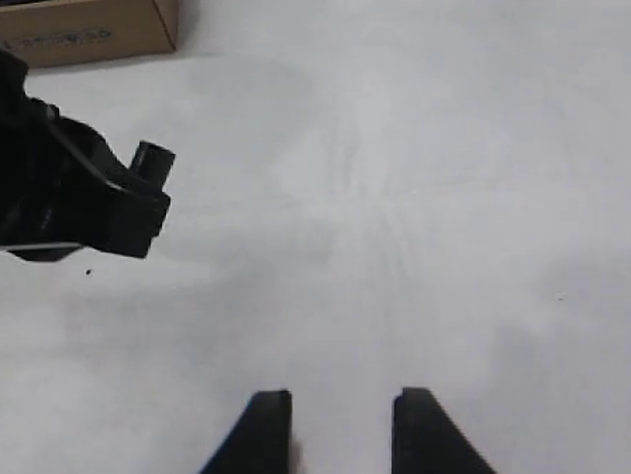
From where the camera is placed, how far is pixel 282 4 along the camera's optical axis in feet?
1.554

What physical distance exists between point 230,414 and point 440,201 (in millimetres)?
163

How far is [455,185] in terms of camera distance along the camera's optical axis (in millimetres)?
394

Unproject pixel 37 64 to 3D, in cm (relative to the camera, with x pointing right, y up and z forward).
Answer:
(-18.4, 11.5, 46.3)

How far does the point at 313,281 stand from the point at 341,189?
6.0cm

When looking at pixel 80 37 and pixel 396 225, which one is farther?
pixel 80 37

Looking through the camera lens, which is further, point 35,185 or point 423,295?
point 423,295

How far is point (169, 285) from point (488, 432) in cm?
18.3

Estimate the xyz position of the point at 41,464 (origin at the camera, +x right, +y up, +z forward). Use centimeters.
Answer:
(-13.3, -11.0, 34.4)

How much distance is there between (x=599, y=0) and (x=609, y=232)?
0.572ft

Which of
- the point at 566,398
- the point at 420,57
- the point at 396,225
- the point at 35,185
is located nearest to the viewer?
the point at 35,185

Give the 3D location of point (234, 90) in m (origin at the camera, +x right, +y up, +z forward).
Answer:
(-0.052, 0.094, 0.442)

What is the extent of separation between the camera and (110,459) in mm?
342

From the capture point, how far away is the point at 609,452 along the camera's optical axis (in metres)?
0.320

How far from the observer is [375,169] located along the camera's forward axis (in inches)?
15.92

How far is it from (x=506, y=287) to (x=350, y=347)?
0.292 feet

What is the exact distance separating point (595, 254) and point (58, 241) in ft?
0.881

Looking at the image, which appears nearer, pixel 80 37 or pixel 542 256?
pixel 542 256

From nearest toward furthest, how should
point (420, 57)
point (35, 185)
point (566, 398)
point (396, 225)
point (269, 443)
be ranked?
point (269, 443)
point (35, 185)
point (566, 398)
point (396, 225)
point (420, 57)

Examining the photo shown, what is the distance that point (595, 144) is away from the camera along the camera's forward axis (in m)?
0.397

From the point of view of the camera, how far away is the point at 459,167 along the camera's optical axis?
1.310 feet

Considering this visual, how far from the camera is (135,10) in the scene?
42.8cm

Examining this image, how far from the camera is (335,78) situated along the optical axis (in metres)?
0.439
